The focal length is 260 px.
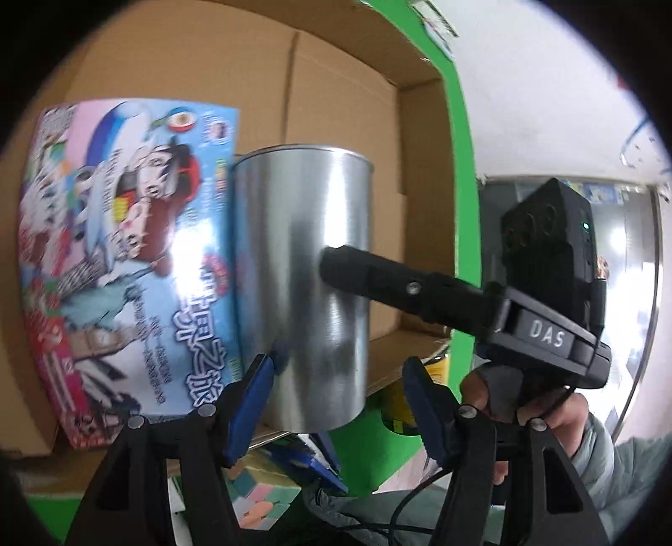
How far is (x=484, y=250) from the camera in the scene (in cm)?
211.6

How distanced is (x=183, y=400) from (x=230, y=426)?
9.0 centimetres

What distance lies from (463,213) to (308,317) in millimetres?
398

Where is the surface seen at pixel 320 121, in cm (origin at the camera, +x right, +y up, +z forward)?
(-1.3, 14.2, 18.6)

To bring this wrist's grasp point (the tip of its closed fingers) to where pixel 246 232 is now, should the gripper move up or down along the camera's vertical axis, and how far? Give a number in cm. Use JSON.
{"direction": "up", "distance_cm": 6.4}

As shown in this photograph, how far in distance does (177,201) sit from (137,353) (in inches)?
3.35

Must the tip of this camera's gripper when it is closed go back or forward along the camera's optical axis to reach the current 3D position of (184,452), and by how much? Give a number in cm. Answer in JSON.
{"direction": "back", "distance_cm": 8.2}

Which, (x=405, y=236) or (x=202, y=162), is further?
(x=405, y=236)

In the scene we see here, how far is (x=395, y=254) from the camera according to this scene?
28.2 centimetres

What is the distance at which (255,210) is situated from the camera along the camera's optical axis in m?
0.122

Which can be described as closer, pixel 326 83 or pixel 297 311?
pixel 297 311

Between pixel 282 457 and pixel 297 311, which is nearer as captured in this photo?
pixel 297 311

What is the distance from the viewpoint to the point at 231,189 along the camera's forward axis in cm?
13.8

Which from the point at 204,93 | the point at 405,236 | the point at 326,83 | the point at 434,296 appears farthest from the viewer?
the point at 405,236

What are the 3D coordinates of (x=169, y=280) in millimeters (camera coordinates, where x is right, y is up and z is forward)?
(-89, 5, 119)

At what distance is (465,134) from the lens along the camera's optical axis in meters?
0.433

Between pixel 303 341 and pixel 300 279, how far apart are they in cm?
3.1

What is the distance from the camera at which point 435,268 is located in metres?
0.271

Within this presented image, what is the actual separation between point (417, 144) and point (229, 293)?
25.9 cm

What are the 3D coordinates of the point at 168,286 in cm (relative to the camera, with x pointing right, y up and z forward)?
(-9.0, 0.2, 11.9)

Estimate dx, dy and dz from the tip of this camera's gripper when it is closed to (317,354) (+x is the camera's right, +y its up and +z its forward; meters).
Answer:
(-0.009, 0.001, 0.001)

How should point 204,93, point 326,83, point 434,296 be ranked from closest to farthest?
point 434,296 → point 204,93 → point 326,83

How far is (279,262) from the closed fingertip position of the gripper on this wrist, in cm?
5.5

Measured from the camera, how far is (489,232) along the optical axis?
2.046 meters

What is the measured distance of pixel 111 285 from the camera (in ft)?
0.312

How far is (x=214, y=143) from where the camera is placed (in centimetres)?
12.4
